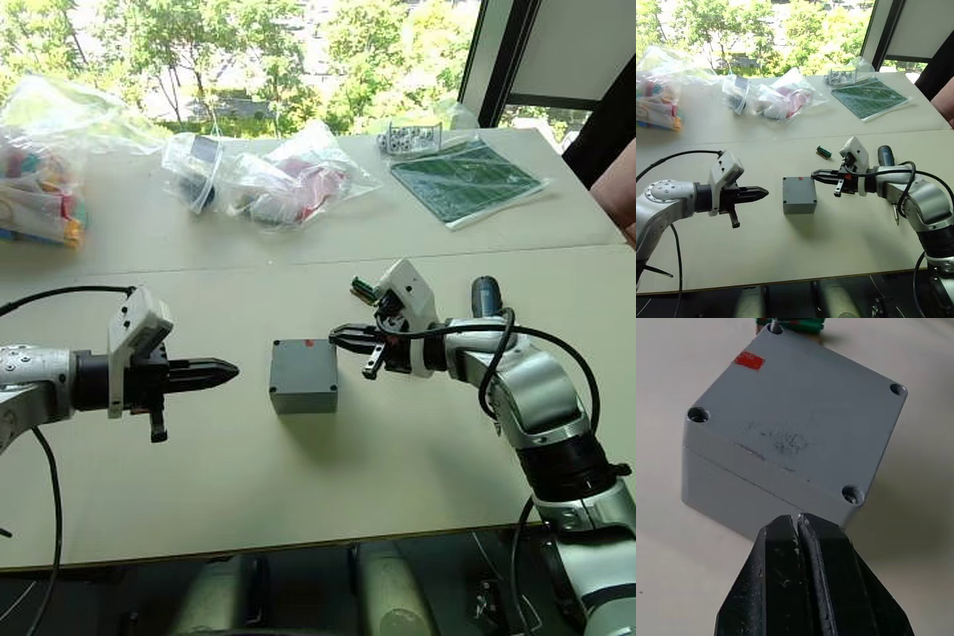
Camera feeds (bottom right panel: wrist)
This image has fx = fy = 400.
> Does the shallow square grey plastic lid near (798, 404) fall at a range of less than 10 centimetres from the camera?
no
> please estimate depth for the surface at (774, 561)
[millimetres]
70 millimetres
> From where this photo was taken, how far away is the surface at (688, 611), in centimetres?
15.6 centimetres
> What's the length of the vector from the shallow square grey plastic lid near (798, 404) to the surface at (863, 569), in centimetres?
10.0 centimetres
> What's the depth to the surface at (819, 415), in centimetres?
16.0 centimetres
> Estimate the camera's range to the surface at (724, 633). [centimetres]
6.0 centimetres
